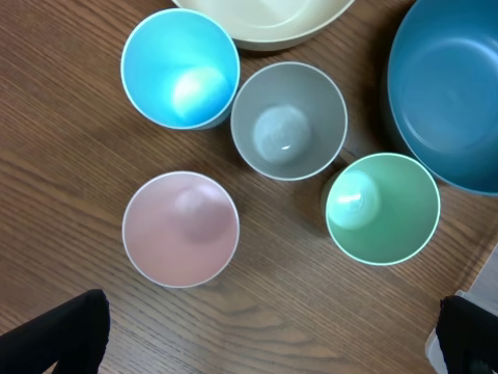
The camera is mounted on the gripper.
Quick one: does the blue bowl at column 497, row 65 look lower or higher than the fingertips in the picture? The blue bowl at column 497, row 65 is higher in the picture.
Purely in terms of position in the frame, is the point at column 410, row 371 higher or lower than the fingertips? The point at column 410, row 371 is lower in the frame.
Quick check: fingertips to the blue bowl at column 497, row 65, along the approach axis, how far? Looking down the gripper's axis, the fingertips are behind the blue bowl at column 497, row 65 by 25.4 centimetres.
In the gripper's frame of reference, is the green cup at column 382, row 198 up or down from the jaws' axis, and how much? The TCP, moving up or down in the gripper's own frame to center on the green cup at column 382, row 198, needs to go 7.0 centimetres down.
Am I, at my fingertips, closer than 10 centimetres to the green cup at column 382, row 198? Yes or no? No.
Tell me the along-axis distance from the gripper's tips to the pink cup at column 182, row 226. The along-axis distance from the fingertips to the pink cup at column 182, row 226 works out to 17.9 centimetres.
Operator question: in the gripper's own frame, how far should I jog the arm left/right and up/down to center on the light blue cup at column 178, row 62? The alignment correction needed for the light blue cup at column 178, row 62 in the gripper's own frame is 8.1 centimetres left and 4.3 centimetres up.
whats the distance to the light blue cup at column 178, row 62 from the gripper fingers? The distance from the fingertips to the light blue cup at column 178, row 62 is 24.3 centimetres.
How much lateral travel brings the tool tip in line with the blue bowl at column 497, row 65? In the left-right direction, the blue bowl at column 497, row 65 is displaced from the claw by 20.2 centimetres right.
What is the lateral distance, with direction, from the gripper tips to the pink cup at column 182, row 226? Lining my fingers up with the pink cup at column 182, row 226 takes a sideways move of 8.3 centimetres left.
